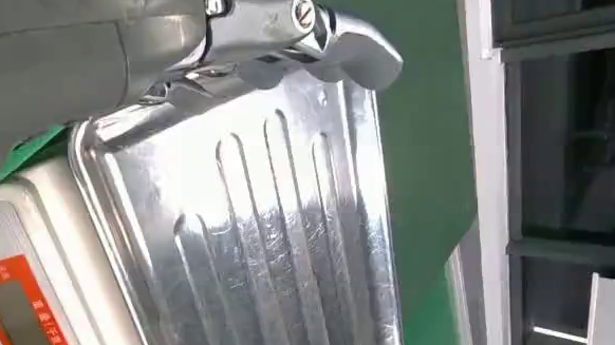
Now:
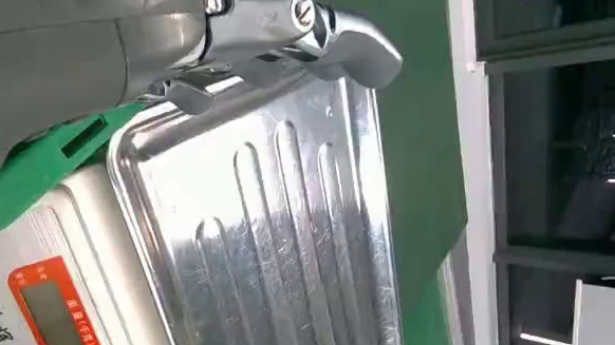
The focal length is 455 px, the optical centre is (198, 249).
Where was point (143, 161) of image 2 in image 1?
[111, 153]
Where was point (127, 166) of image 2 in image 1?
[92, 158]
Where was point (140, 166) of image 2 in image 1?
[107, 158]
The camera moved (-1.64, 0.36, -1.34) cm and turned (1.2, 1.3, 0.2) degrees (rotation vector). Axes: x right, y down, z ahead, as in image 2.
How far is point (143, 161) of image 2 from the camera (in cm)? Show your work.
Same point in image 1: (111, 153)
Lens distortion: small
With the camera's turn undone = (111, 153) rotated by (-1.2, -1.3, -0.2) degrees = (100, 163)
Shift in x = 100 − 143 = -43 px
Pixels from centre = 100 − 198 = -98 px
Depth = (focal length × move right − pixels from centre × move ahead) / shift = (455 × (-1.64) − (-98) × (-1.34)) / (-43) = (-746.2 − 131.32) / (-43) = -877.52 / (-43) = 20.4 cm
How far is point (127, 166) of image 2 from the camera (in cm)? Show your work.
Same point in image 1: (92, 158)
Lens distortion: small
With the camera's turn undone = (92, 158) rotated by (-1.2, -1.3, -0.2) degrees = (81, 168)
Shift in x = 81 − 127 = -46 px
Pixels from centre = 81 − 198 = -117 px
Depth = (focal length × move right − pixels from centre × move ahead) / shift = (455 × (-1.64) − (-117) × (-1.34)) / (-46) = (-746.2 − 156.78) / (-46) = -902.98 / (-46) = 19.6 cm
